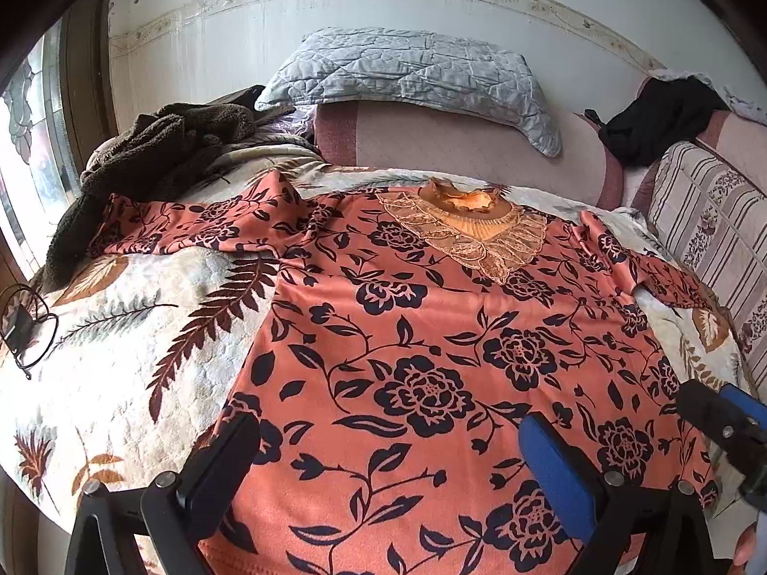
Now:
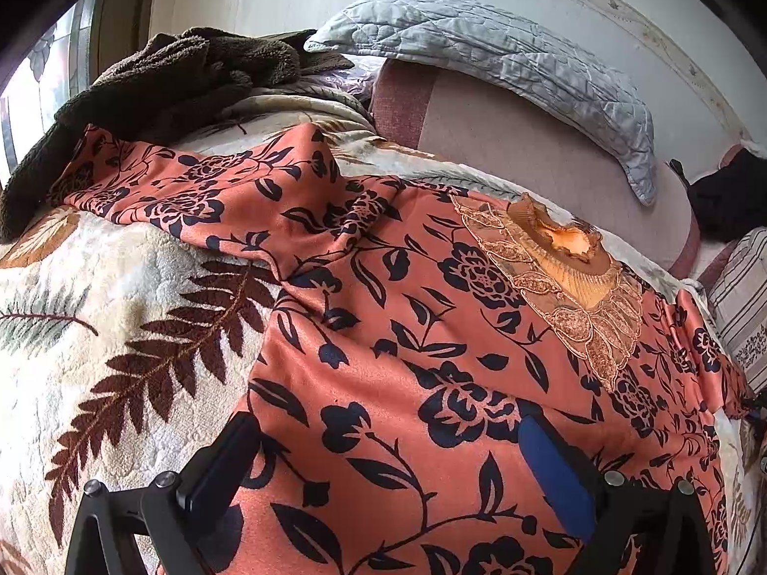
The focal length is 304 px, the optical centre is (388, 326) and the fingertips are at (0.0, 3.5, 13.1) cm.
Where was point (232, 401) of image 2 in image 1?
[263, 316]
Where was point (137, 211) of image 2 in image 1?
[184, 241]
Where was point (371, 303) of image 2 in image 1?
[328, 260]
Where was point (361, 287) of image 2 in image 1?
[322, 254]
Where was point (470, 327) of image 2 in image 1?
[388, 262]
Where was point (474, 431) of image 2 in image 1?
[388, 303]
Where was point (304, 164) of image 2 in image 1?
[278, 197]
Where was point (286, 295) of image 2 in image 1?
[283, 265]
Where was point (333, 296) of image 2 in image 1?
[308, 260]
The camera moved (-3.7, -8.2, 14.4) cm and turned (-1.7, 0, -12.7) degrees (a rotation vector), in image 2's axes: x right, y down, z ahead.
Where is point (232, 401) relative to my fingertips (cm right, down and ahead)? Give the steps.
Match in image 1: (263, 316)
Lens distortion: too large to triangulate
Estimated depth ≈ 13.7 cm
Right of the camera ≈ -7.9 cm
Down from the camera ≈ 3.8 cm
Offset = (right, down, depth) − fingertips = (-7.9, 3.8, 13.7) − (0.0, 3.5, 13.1) = (-7.9, 0.3, 0.6) cm
Between the fingers? no
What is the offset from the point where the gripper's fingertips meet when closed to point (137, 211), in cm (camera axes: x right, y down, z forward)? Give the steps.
Match in image 1: (184, 241)
Lens distortion: too large to triangulate
Estimated depth ≈ 15.6 cm
Right of the camera ≈ -18.6 cm
Down from the camera ≈ -8.6 cm
Offset = (right, down, depth) − fingertips = (-18.6, -8.6, 15.6) − (0.0, 3.5, 13.1) = (-18.6, -12.1, 2.5) cm
Between the fingers? no
